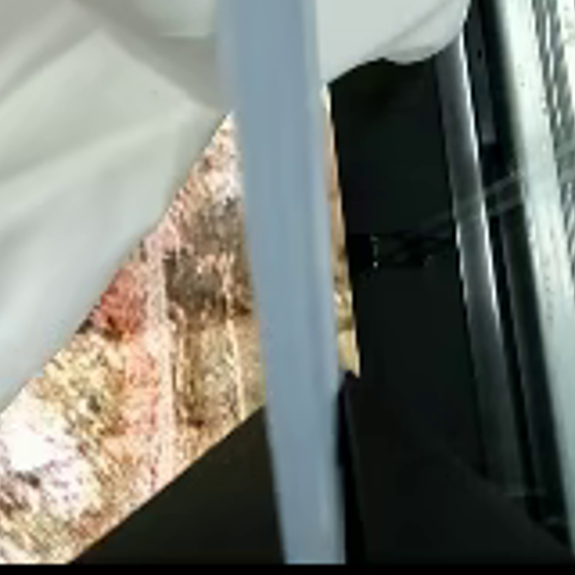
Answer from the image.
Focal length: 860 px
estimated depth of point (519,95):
31.3 centimeters
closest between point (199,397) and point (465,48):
point (199,397)
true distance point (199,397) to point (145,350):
2.1 centimeters
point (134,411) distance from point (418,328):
10.8 centimeters
